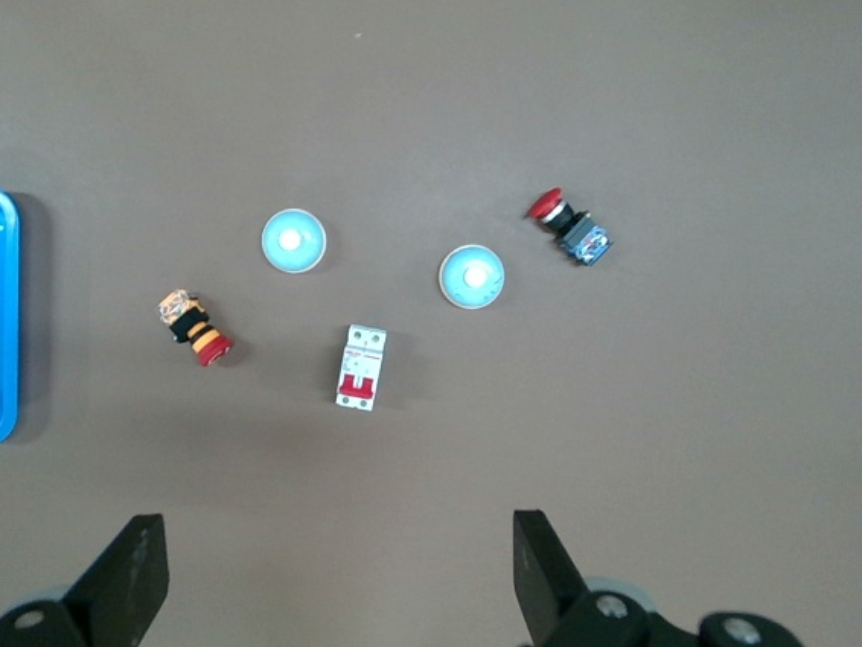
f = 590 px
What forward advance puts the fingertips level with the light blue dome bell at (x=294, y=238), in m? 0.409 m.
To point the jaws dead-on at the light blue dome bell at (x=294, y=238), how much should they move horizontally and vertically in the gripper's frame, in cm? You'd move 6.5 cm to the left and 8.0 cm up.
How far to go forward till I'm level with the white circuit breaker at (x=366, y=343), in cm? Looks like 39.8 cm.
